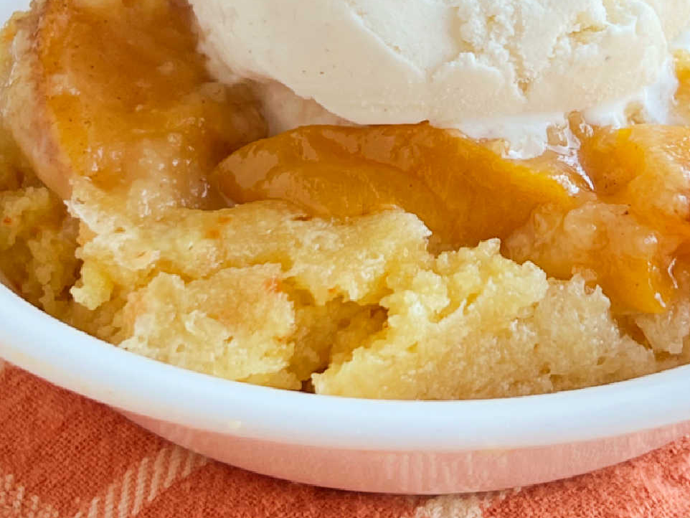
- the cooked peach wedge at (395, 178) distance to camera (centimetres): 24.7
